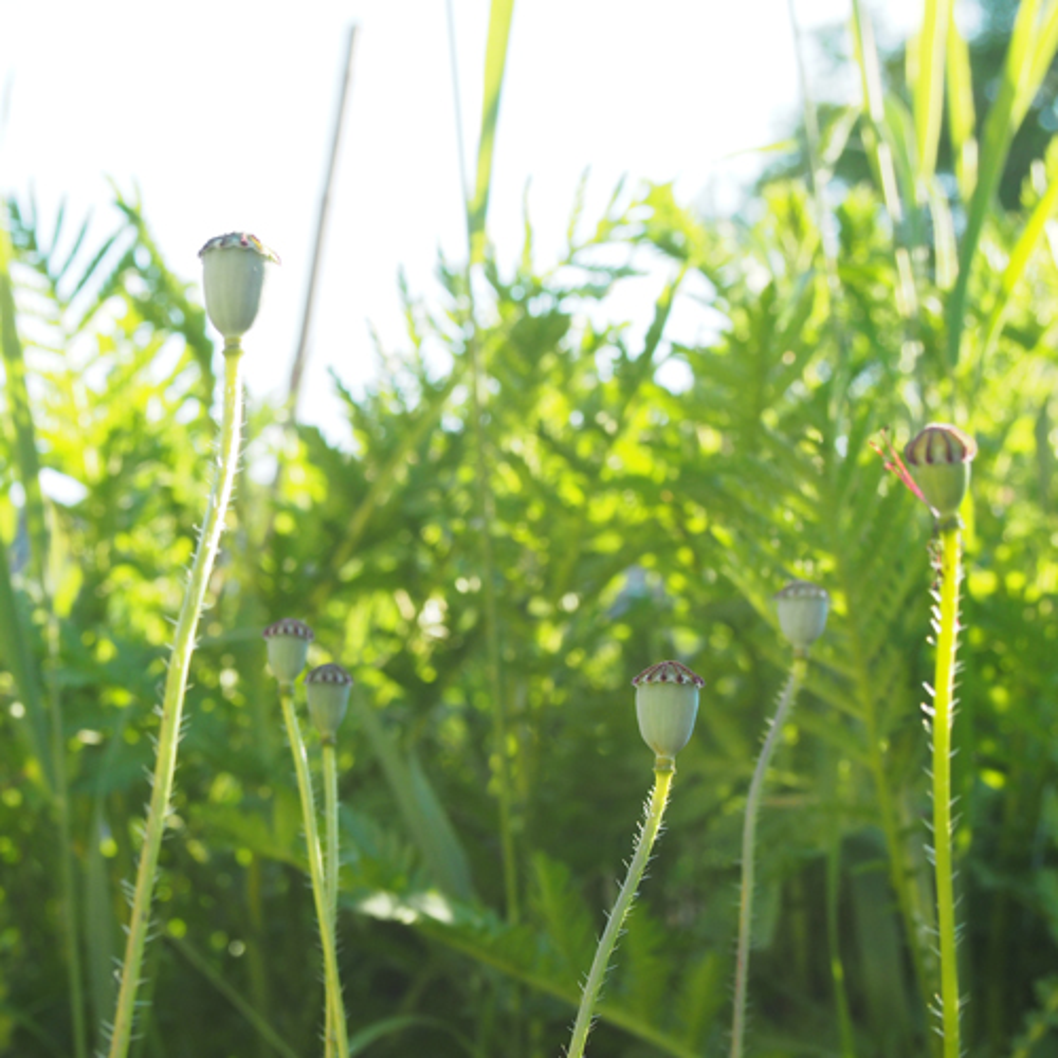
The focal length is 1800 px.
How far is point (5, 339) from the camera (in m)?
0.418
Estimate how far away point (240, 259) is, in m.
0.293
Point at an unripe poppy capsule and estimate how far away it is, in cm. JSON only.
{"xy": [235, 280], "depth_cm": 29.3}
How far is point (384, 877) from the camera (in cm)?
41.6
